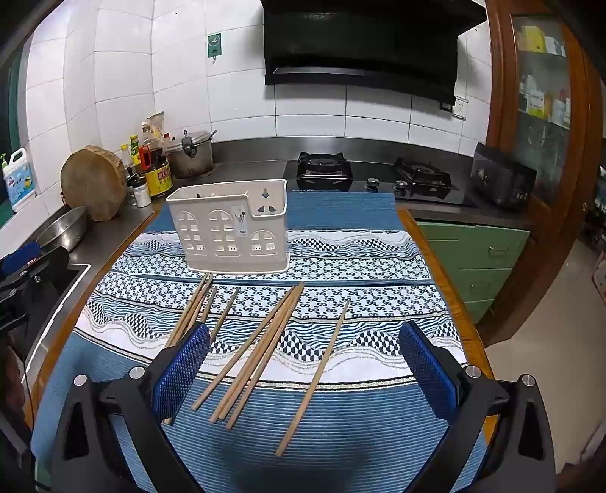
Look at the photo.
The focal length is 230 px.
Q: the spot at <200, 90> further from lens than the spot at <356, 237>
A: yes
Q: What depth does the camera see the spot at <245, 99> at? Tell me briefly.
A: Depth: 88.2 cm.
Q: I'd like the distance from the camera to the spot at <264, 150>. Tell me briefly.
A: Approximately 102.4 cm.
Q: Estimate the true distance between the spot at <200, 90> and the spot at <264, 150>. Tell me briefly.
A: Approximately 46.7 cm.
Q: distance camera the spot at <444, 241>
Tell me briefly.
A: 70.3 cm from the camera.
